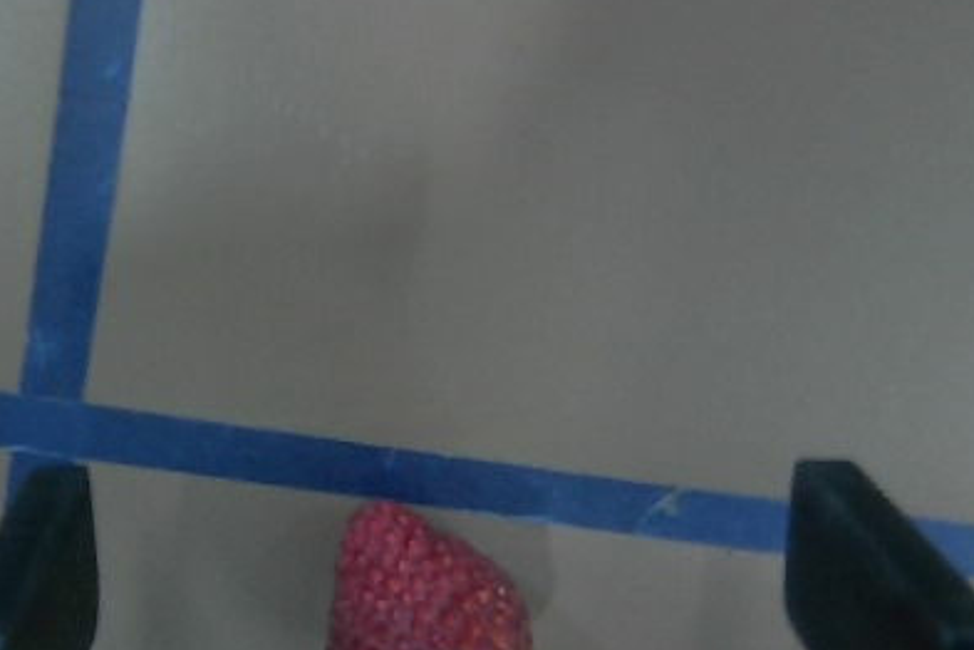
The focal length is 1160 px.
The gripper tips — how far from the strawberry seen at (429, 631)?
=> About 22 millimetres.
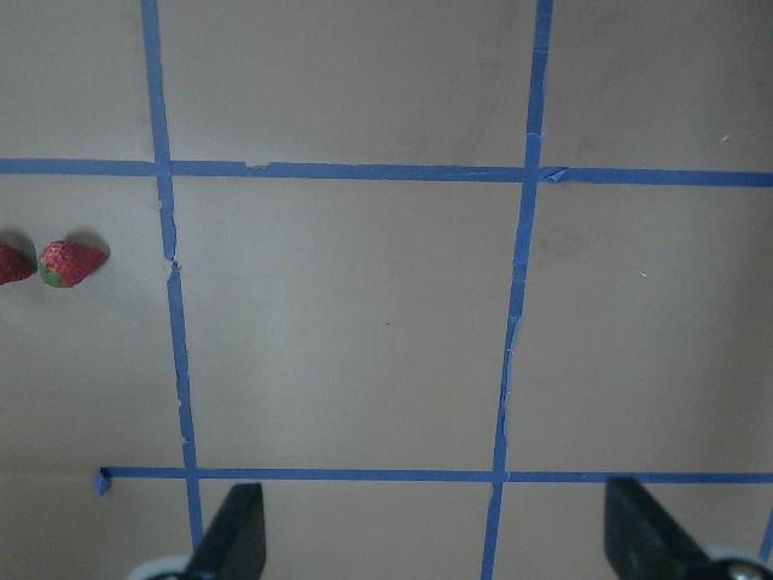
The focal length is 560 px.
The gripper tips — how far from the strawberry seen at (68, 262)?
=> About 307 millimetres.
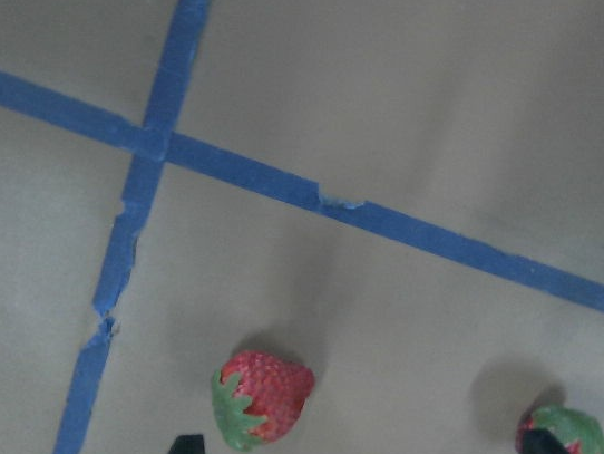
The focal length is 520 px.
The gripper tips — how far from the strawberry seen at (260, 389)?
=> About 36 millimetres.
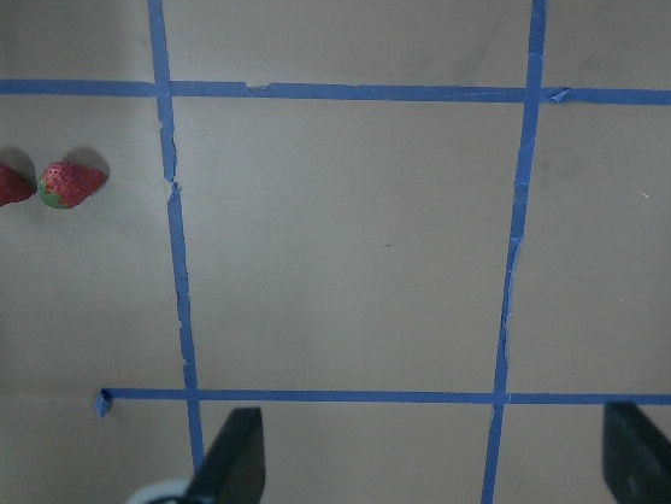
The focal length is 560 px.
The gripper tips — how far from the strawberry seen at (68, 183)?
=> About 305 millimetres.
